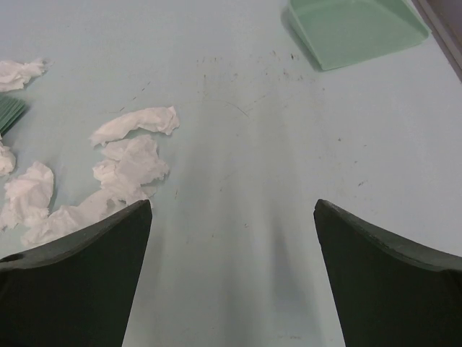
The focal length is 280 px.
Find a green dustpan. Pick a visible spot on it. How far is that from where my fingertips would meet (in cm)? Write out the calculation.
Where the fingertips would meet: at (232, 207), depth: about 14.9 cm
Green dustpan: at (345, 32), depth: about 34.9 cm
Ahead = object depth - fingertip depth = 34.9 - 14.9 = 20.0 cm
Right of the fingertips: about 14.0 cm
Down from the fingertips: about -19.5 cm
Straight-line distance = sqrt(ahead^2 + right^2 + down^2) = sqrt(20.0^2 + 14.0^2 + (-19.5)^2) = 31.2 cm
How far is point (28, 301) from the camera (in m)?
0.063
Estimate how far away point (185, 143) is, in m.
0.276
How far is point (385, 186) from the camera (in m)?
0.240
